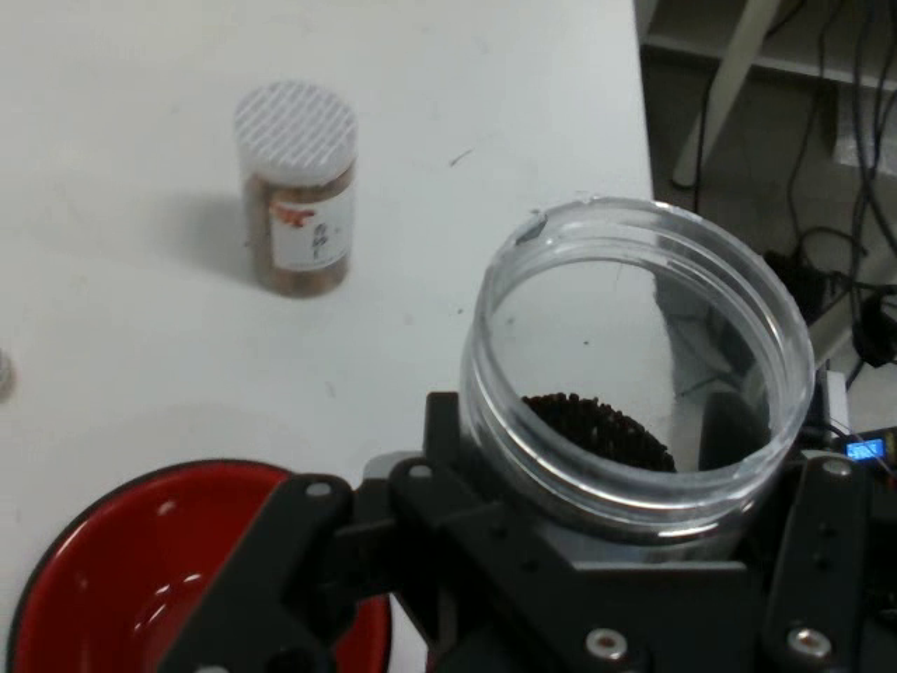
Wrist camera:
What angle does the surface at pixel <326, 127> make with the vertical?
~87°.
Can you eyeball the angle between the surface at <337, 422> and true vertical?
~90°.
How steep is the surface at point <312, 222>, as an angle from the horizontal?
~90°.
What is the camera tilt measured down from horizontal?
~56°.
